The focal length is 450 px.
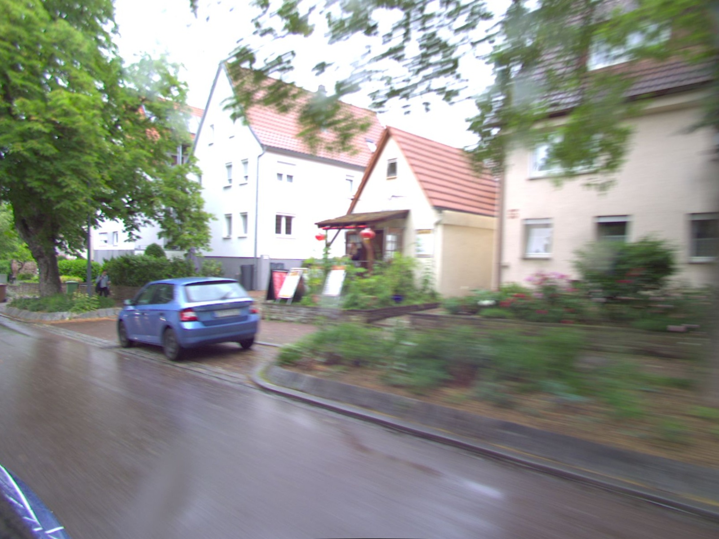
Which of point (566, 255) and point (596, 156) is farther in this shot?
point (566, 255)

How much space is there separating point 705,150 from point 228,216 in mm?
19827

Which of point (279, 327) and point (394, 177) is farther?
point (394, 177)

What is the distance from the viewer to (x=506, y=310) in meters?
10.1

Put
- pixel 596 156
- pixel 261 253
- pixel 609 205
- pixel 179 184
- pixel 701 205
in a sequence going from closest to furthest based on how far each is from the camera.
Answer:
pixel 596 156, pixel 701 205, pixel 609 205, pixel 179 184, pixel 261 253

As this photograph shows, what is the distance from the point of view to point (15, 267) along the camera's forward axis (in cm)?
6241

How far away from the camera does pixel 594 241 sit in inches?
360

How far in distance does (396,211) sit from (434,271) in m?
2.43

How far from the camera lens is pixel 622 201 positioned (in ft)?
35.1

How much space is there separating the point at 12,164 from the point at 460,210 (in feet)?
43.6

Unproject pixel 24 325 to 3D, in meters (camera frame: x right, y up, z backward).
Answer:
(-10.85, -1.78, -14.92)

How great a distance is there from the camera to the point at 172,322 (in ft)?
26.3

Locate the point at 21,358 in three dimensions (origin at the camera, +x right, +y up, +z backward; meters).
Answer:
(-6.40, -1.64, -8.71)

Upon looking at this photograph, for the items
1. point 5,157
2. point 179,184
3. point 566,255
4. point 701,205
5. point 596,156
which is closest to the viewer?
point 596,156

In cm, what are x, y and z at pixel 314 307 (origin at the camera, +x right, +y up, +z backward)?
(-124, -102, -1251)

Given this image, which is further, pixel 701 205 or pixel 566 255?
pixel 566 255

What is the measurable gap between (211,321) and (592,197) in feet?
31.1

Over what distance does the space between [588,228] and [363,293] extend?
19.7 feet

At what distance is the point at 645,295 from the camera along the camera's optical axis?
303 inches

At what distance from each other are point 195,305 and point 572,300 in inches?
268

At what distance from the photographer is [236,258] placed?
22.5m

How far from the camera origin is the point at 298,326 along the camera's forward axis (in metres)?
12.2

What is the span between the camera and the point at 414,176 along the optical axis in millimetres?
14320
